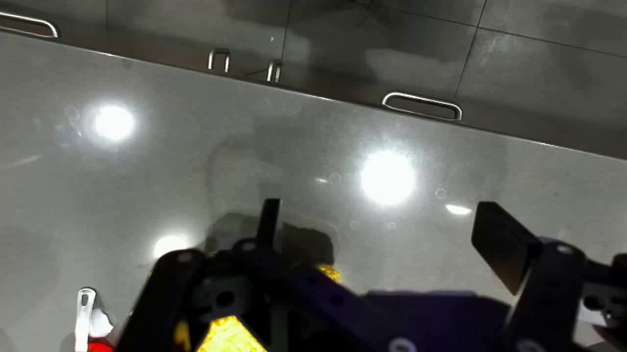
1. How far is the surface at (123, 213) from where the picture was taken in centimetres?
It's roughly 40.4 cm from the lens.
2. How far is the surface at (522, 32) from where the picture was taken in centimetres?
It's roughly 112.6 cm from the lens.
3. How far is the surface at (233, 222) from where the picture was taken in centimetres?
It's roughly 39.9 cm from the lens.
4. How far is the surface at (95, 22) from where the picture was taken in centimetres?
It's roughly 113.9 cm from the lens.
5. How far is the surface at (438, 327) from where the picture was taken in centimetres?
It's roughly 8.4 cm from the lens.
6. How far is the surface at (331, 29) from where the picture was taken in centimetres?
It's roughly 112.3 cm from the lens.
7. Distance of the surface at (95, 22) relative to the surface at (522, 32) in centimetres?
Estimated: 134.5 cm.
